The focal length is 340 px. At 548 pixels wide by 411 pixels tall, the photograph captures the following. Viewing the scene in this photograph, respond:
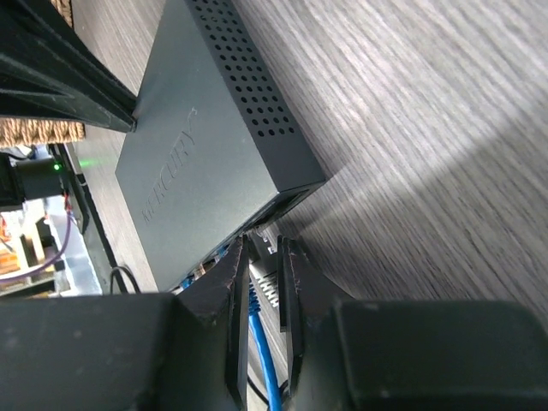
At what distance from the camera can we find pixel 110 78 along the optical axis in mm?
176

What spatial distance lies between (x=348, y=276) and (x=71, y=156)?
523 millimetres

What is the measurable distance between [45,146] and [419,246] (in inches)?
26.12

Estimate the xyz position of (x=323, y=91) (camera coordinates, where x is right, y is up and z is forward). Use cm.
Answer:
(1.7, 4.1, 11.9)

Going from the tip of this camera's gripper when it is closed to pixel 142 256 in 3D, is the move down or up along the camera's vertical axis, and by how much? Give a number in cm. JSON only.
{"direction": "down", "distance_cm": 3.4}

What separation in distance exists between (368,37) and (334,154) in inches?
1.55

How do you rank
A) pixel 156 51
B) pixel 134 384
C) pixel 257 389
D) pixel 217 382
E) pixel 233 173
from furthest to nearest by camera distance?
pixel 257 389, pixel 156 51, pixel 233 173, pixel 217 382, pixel 134 384

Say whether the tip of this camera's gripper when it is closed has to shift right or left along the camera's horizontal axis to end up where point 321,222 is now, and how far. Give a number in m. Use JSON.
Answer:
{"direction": "right", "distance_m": 0.021}

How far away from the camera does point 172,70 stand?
0.15 metres

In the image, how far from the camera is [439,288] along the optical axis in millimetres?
102

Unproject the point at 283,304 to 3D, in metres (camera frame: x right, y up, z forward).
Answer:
(0.003, -0.036, 0.122)

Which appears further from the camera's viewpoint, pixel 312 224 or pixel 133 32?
pixel 133 32

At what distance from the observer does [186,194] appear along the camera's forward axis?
16.5 cm

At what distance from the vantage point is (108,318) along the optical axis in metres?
0.03

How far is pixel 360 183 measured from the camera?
0.12m

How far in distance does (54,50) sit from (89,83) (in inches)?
0.77

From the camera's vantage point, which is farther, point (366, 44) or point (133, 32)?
point (133, 32)

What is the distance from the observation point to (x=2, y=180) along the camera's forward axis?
46.4 cm

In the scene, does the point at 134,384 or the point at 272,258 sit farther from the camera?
the point at 272,258

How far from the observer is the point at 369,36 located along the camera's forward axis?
101mm

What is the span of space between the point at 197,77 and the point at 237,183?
4.7cm

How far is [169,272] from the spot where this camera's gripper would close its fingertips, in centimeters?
8.7

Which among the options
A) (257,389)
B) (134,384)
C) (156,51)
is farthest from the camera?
(257,389)

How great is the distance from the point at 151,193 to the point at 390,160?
14.6cm

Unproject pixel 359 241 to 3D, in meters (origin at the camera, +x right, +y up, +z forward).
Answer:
(0.031, -0.013, 0.122)

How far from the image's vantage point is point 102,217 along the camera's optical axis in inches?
17.28

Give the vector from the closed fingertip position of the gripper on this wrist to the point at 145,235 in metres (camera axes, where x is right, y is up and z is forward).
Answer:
(-0.083, -0.002, 0.073)
